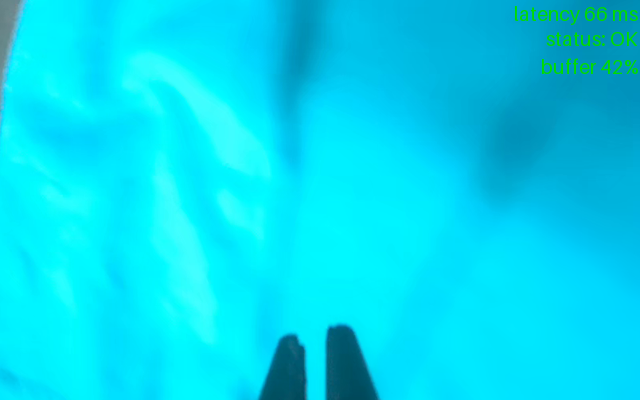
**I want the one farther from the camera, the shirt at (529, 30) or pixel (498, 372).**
Looks like pixel (498, 372).

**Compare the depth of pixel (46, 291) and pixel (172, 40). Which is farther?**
Pixel (46, 291) lies farther out.

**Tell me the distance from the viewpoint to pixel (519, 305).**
6.4 in.

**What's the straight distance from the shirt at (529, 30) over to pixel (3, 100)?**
It comes to 6.0 in.

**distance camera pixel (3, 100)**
It's roughly 6.2 in from the lens.

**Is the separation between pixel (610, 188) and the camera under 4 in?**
nope

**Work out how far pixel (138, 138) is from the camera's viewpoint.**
I'd say 6.1 in.

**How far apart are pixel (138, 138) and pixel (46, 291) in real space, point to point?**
Close to 2.5 in.

